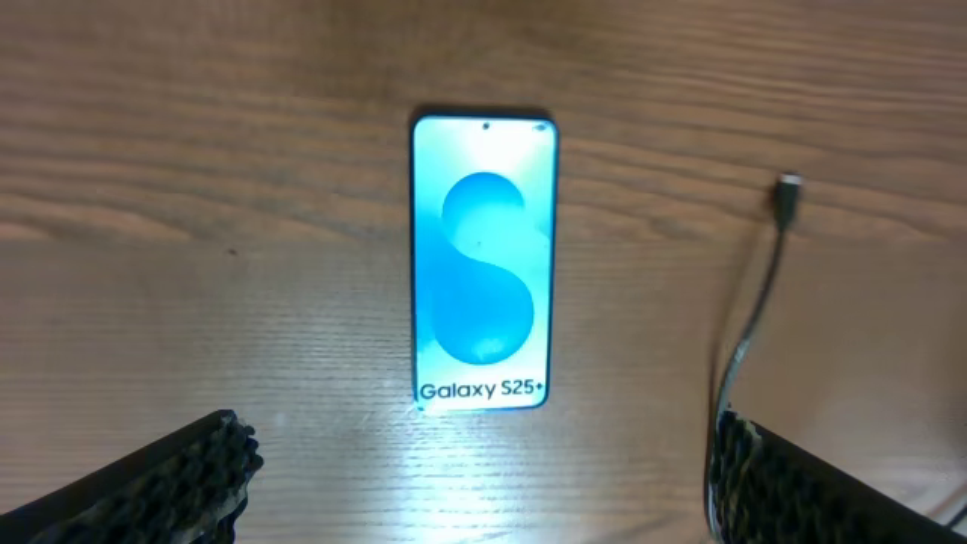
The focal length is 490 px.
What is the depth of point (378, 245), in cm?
25.2
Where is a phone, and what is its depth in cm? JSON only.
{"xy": [485, 153], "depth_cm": 24.4}
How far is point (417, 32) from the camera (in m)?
0.236
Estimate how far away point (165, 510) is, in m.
0.075
